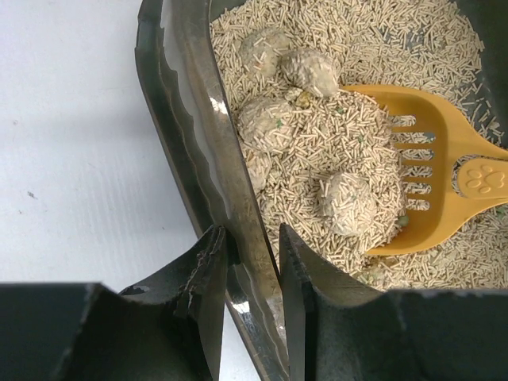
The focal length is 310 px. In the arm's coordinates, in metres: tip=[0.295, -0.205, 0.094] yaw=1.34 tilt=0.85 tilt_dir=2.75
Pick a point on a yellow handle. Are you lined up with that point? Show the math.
Yellow handle: at (482, 178)
Spot straight below the gripper: (254, 231)
Error right in the image ≈ 0.120 m
Error up in the image ≈ 0.025 m
Image right, in the arm's axes = (cos(yaw), sin(yaw)) = (cos(1.34), sin(1.34)) = (0.229, 0.973)
Image up, in the arm's axes = (-sin(yaw), cos(yaw)) = (-0.973, 0.229)
Move = error right × image right + error up × image up = 0.120 × (0.229, 0.973) + 0.025 × (-0.973, 0.229) = (0.003, 0.122) m
New position = tip + move = (0.295, -0.205) + (0.003, 0.122) = (0.298, -0.083) m
Distance to move = √(0.003² + 0.122²) = 0.122 m
Lined up (within 0.02 m)? 0.122 ≥ 0.02, so no
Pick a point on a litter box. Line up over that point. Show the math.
Litter box: at (175, 61)
Spot straight below the gripper: (254, 231)
Error right in the image ≈ -0.035 m
Error up in the image ≈ 0.072 m
Image right, in the arm's axes = (cos(yaw), sin(yaw)) = (cos(1.34), sin(1.34)) = (0.229, 0.973)
Image up, in the arm's axes = (-sin(yaw), cos(yaw)) = (-0.973, 0.229)
Move = error right × image right + error up × image up = -0.035 × (0.229, 0.973) + 0.072 × (-0.973, 0.229) = (-0.078, -0.018) m
New position = tip + move = (0.295, -0.205) + (-0.078, -0.018) = (0.217, -0.223) m
Distance to move = √((-0.078)² + (-0.018)²) = 0.080 m
Lined up already (within 0.02 m)? 0.080 ≥ 0.02, so no
